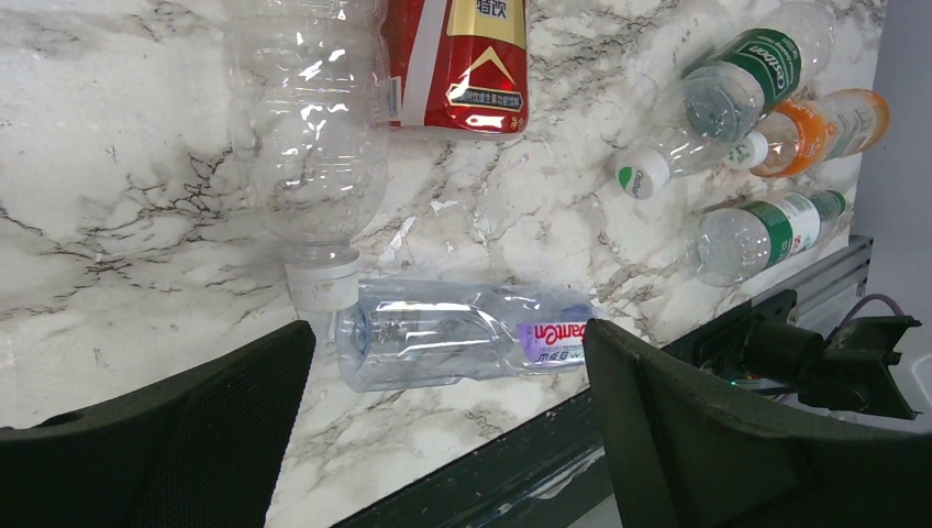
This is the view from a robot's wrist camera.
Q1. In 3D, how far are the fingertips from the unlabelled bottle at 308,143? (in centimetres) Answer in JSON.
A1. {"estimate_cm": 13.5}

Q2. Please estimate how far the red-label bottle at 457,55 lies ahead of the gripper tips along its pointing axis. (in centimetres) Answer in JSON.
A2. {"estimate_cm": 10.9}

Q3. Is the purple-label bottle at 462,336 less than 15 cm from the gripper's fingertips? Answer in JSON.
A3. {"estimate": true}

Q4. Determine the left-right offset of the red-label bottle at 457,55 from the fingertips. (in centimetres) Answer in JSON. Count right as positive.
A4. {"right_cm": 0.3}

